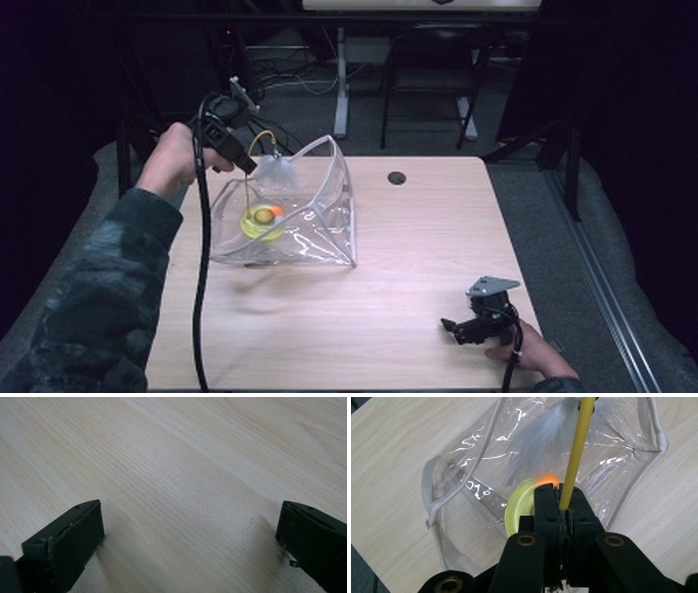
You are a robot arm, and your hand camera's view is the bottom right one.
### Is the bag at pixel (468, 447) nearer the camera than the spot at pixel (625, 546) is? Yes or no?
no

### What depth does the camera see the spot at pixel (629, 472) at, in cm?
about 36.3 cm

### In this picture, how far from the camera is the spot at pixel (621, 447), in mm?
about 366 mm

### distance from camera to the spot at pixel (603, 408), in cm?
about 36.5 cm

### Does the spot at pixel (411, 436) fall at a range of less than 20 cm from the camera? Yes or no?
no

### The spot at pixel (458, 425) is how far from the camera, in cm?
about 38.3 cm

